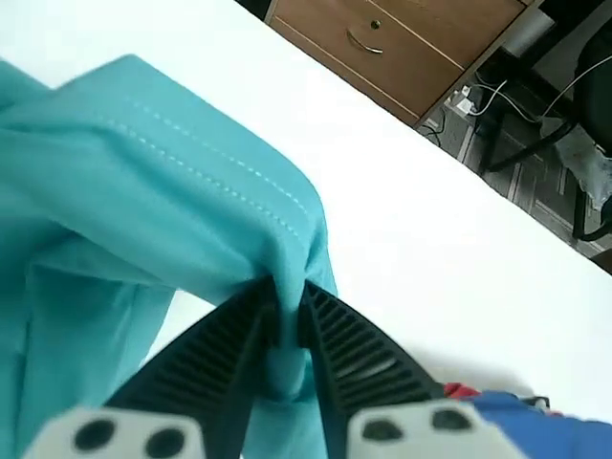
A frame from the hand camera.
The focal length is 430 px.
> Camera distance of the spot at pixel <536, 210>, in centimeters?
roughly 158.8 cm
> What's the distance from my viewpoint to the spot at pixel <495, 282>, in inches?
roughly 14.1 in
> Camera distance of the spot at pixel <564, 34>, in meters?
roughly 1.555 m
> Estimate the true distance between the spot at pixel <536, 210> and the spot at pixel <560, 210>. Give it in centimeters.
roughly 13.7 cm
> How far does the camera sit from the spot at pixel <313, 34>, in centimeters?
roughly 123.0 cm
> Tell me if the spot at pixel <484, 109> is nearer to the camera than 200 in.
yes
